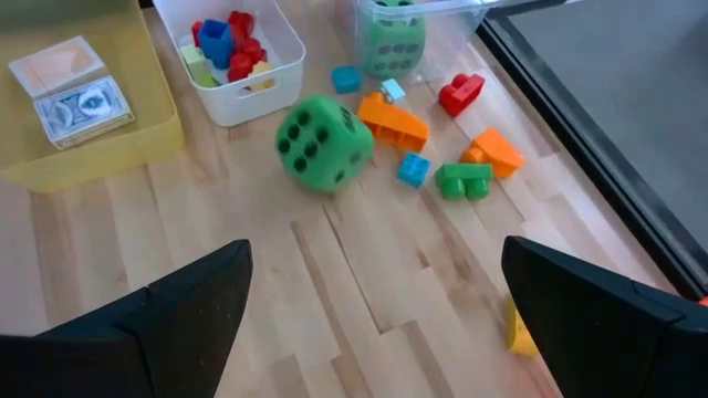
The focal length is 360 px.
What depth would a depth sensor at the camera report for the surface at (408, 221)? About 438mm.
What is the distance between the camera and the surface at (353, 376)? About 357mm.
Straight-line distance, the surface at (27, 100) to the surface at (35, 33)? About 108mm.
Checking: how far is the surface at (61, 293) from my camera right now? About 359mm.
